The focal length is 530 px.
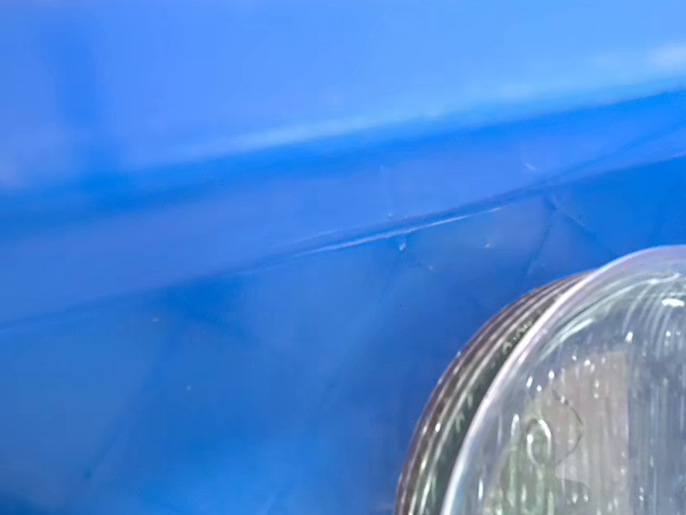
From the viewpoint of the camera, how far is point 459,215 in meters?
0.140

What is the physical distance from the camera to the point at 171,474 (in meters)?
0.122

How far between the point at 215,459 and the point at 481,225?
85 millimetres

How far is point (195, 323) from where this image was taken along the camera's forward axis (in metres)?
0.125

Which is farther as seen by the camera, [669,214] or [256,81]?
[669,214]

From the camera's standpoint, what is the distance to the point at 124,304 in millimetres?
123

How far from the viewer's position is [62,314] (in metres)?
0.120

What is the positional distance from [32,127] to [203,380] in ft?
0.317

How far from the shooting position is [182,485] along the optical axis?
4.83 inches

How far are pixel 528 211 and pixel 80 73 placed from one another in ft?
0.427

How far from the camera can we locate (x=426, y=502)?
97 mm

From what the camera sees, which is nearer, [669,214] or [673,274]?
[673,274]

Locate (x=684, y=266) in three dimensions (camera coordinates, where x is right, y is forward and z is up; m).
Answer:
(0.082, 0.115, -0.002)

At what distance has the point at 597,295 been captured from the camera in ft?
0.365

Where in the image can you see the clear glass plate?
[654, 504]

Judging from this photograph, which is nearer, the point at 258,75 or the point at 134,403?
the point at 258,75

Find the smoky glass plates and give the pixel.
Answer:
(446, 407)

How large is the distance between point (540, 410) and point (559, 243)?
0.053 meters

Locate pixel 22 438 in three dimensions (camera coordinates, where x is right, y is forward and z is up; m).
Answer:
(-0.061, 0.117, -0.034)
